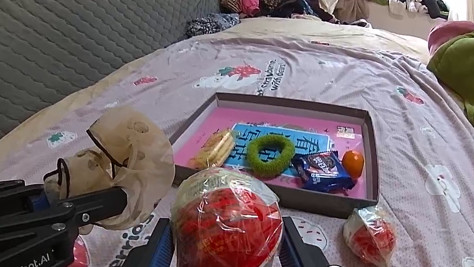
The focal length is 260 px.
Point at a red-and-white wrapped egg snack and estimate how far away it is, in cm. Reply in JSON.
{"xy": [225, 233], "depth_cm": 9.7}
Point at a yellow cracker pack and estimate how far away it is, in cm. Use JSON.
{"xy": [216, 146], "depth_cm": 34.3}
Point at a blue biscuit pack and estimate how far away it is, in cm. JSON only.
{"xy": [324, 173], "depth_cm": 29.4}
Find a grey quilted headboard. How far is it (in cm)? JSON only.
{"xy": [42, 22], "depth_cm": 57.2}
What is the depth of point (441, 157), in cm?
31.3
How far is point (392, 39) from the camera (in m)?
1.026
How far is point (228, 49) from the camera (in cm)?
82.1
